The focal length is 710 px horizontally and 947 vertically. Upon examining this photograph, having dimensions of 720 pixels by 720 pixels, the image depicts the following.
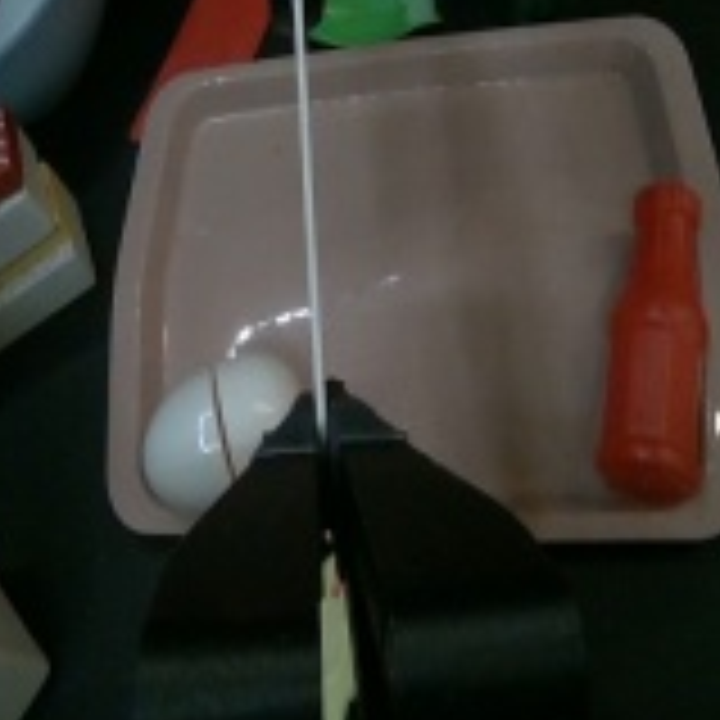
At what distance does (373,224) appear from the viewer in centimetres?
25.4

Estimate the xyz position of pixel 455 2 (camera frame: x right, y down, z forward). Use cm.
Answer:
(3.7, -10.6, 27.8)

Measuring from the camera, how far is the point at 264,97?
0.897ft

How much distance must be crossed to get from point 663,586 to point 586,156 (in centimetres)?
10.9

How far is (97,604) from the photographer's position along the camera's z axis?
0.766 feet

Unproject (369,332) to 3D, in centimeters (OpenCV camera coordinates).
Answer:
(0.3, -0.7, 24.4)

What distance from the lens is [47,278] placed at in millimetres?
253

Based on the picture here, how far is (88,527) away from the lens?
0.240m

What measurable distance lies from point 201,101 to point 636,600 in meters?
0.201

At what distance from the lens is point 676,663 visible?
20.7 centimetres

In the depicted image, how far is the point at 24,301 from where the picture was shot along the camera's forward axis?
0.254 meters

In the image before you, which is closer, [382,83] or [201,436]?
[201,436]

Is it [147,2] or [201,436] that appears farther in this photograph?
[147,2]

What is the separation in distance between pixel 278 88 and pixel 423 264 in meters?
0.080

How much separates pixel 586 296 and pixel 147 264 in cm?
15.3

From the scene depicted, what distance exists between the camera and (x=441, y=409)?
0.235m

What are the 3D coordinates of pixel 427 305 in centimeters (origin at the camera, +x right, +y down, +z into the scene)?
(2.3, -1.4, 24.4)

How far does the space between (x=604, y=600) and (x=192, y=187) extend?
0.179 meters

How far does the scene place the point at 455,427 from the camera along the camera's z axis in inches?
9.15

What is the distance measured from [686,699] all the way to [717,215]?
0.357ft

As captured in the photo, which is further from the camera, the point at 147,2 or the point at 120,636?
the point at 147,2
